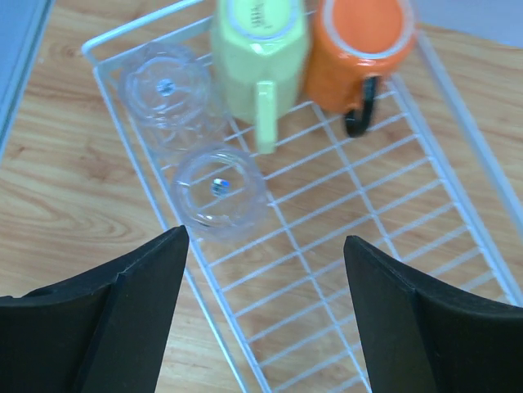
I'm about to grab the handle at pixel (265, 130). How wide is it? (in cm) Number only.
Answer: 1.6
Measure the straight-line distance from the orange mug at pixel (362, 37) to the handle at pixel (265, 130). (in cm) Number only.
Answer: 10.3
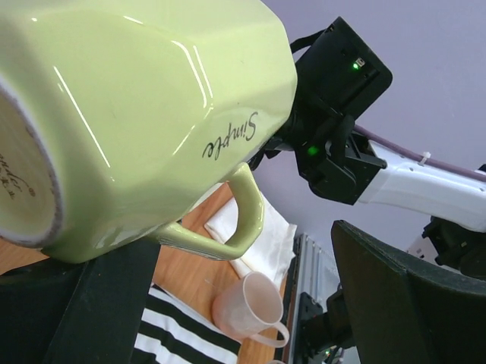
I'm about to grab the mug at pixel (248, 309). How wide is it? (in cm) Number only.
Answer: 10.3
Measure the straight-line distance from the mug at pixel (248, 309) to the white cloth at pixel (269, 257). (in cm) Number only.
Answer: 23.9
